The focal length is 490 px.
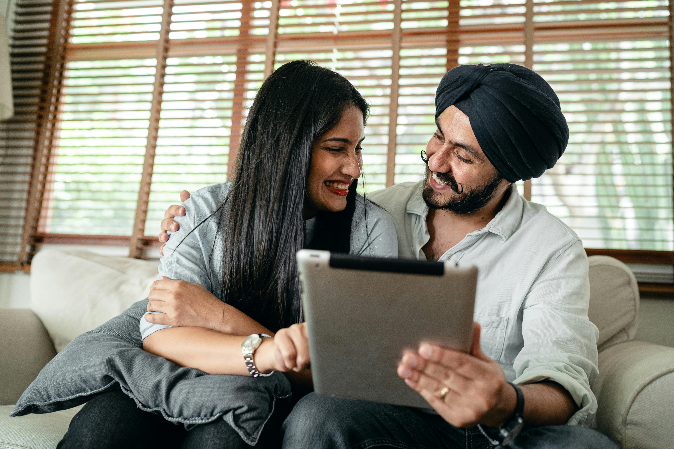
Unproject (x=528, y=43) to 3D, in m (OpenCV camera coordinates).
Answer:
(0.80, -0.76, 2.03)

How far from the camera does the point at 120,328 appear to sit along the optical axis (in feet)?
3.61

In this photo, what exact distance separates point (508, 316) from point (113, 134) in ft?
6.92

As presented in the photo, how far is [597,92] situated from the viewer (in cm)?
195

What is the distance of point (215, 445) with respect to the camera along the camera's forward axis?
0.82m

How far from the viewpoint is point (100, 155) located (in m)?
2.42

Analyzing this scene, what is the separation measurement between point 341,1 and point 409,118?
657 millimetres

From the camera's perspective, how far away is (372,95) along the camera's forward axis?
216 centimetres

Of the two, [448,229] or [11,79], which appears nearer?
[448,229]

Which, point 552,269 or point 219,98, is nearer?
point 552,269

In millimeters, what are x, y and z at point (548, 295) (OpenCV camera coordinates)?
(494, 166, 1140)

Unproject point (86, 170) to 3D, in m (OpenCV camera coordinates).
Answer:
(-1.25, -0.27, 2.44)

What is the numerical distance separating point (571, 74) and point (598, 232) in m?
0.65

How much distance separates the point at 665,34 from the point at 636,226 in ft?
2.57

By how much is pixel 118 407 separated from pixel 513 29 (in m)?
2.02

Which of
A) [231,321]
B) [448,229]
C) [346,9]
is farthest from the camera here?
[346,9]

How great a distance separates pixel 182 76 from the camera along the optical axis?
7.91ft

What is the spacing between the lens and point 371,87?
7.09 ft

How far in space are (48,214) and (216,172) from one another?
0.91 m

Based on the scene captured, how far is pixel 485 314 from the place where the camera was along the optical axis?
1.22m

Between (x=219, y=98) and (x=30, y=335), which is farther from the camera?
(x=219, y=98)

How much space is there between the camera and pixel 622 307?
1505 millimetres

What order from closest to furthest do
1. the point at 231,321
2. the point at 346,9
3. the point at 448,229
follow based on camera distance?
the point at 231,321 → the point at 448,229 → the point at 346,9
